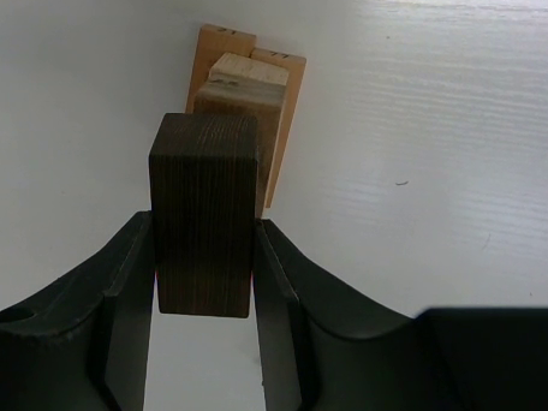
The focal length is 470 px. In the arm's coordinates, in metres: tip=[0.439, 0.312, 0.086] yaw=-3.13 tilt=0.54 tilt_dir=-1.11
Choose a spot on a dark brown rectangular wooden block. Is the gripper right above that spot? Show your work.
Dark brown rectangular wooden block: at (203, 162)
Going straight down, the gripper lands at: (201, 224)
Offset right in the image ≈ 0.004 m
Offset up in the image ≈ 0.027 m
Image right, in the arm's axes = (cos(yaw), sin(yaw)) = (cos(-3.13), sin(-3.13)) = (-1.000, -0.012)
Image up, in the arm's axes = (-sin(yaw), cos(yaw)) = (0.012, -1.000)
Move = offset right × image right + offset up × image up = 0.004 × (-1.000, -0.012) + 0.027 × (0.012, -1.000) = (-0.004, -0.027) m
Target = tip + move = (0.439, 0.312) + (-0.004, -0.027) = (0.435, 0.285) m
Length of the move = √((-0.004)² + (-0.027)²) = 0.027 m
Lined up (within 0.02 m)? 0.027 ≥ 0.02, so no
